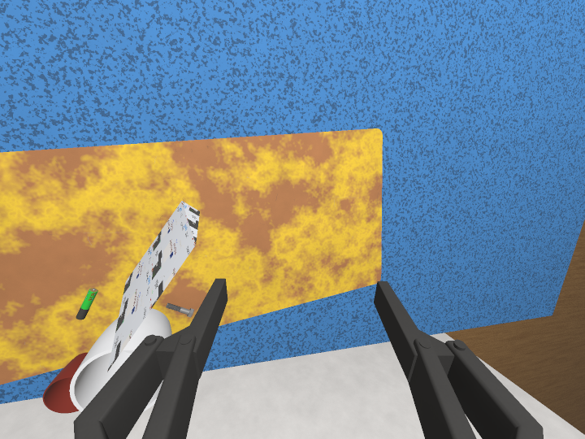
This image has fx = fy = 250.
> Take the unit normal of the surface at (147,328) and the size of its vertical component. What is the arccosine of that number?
87 degrees
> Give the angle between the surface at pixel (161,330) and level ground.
86 degrees
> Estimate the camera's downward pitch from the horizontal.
67 degrees
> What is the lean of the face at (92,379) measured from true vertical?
2 degrees
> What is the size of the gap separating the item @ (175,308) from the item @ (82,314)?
9.0 centimetres
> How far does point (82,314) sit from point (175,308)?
11.7 centimetres
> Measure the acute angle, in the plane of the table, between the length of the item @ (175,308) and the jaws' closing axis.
31 degrees
